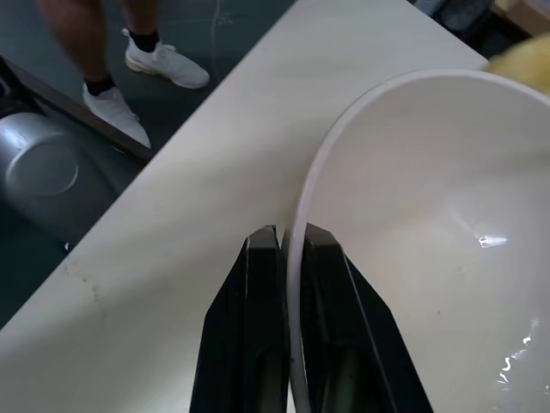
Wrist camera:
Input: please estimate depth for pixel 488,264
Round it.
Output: That's 14 cm.
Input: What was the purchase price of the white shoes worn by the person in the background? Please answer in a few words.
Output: Cannot be determined from the photo.
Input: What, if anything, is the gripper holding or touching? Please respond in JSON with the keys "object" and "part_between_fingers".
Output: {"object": "white bowl", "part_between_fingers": "rim"}
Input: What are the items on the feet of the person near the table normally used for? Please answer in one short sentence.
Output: They are normally worn to protect and support the feet while walking.
